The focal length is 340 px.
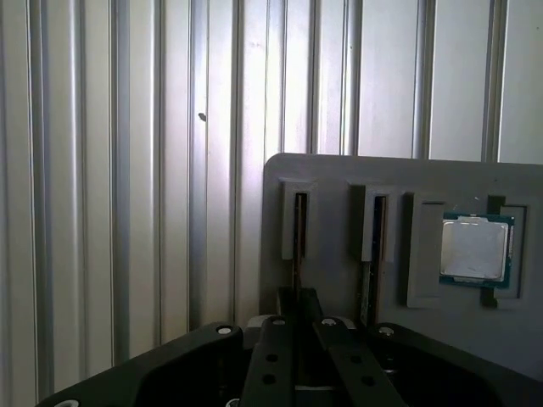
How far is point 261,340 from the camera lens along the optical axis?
101 mm

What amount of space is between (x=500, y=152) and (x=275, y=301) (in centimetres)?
14.5

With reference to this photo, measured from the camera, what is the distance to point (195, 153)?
6.81 inches

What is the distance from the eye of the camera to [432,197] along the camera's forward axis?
6.56 inches

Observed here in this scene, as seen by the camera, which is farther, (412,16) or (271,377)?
(412,16)

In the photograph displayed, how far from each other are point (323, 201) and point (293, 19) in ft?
0.31

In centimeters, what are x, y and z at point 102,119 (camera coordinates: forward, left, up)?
(17.0, 8.7, 4.5)

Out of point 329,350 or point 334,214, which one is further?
point 334,214

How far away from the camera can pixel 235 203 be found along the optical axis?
176 millimetres

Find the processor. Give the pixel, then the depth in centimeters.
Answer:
(475,248), 16.6 centimeters

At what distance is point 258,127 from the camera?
17.4 cm

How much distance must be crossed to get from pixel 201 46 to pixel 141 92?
0.127ft

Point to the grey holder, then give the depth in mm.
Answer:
(339, 174), 168 mm

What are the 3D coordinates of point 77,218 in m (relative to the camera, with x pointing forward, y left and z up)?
(0.172, 0.100, -0.006)

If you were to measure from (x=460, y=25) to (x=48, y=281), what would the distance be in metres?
0.26

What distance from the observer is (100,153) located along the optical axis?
17.0cm

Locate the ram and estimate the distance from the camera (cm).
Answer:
(297, 230), 17.5 cm

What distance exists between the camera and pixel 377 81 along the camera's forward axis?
0.574 ft

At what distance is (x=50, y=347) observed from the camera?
0.17 metres
